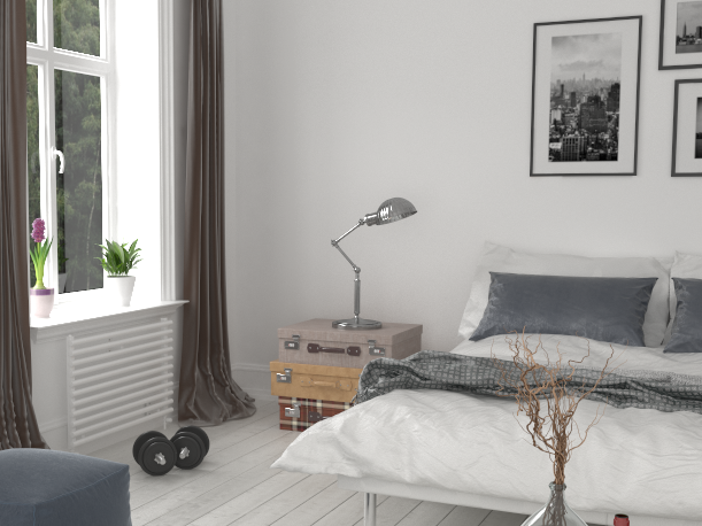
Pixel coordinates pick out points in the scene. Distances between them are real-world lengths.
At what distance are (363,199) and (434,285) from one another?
654mm

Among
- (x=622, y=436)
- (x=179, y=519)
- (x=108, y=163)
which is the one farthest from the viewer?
(x=108, y=163)

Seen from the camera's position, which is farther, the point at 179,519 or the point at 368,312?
the point at 368,312

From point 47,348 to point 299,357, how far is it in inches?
54.8

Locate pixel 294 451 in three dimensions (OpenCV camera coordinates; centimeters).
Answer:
(-20, 67, 357)

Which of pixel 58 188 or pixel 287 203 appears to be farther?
pixel 287 203

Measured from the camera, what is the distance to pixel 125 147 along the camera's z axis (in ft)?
18.3

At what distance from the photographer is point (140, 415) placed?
17.5 ft

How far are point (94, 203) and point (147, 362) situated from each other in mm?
961

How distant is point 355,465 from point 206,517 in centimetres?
75

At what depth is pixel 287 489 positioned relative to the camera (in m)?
4.34

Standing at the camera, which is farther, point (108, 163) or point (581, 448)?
point (108, 163)

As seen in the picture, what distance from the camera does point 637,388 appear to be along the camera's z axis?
12.1 ft

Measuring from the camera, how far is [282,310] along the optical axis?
621 centimetres

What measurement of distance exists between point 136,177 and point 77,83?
0.60 m

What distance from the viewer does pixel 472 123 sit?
573 cm

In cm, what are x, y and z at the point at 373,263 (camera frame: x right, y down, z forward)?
(13, 0, 598)

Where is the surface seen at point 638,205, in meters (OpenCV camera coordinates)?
(1.48, -0.30, 5.44)

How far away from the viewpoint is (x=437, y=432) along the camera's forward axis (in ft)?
11.4

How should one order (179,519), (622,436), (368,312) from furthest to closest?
1. (368,312)
2. (179,519)
3. (622,436)

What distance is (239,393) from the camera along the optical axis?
611 cm

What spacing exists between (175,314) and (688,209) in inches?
109

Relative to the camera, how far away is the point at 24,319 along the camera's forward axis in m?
4.30
